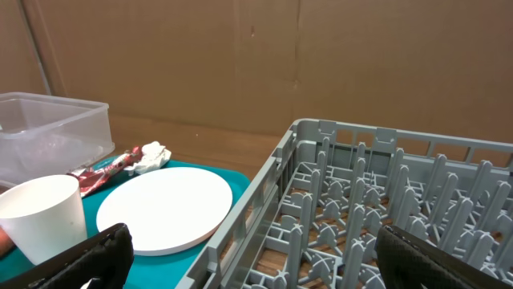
| the plate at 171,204 lateral side vs the fingertips | Left. |
| fingertips to the teal tray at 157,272 along approach axis | 136 millimeters. |
| camera range to the red wrapper at 91,177 | 433 millimeters. |
| the red wrapper at 91,177 L/R of the fingertips | Left. |
| fingertip-to-teal tray lateral offset | 112 millimeters left. |
| forward distance from fingertips along the approach axis to the plate | 255 millimeters. |
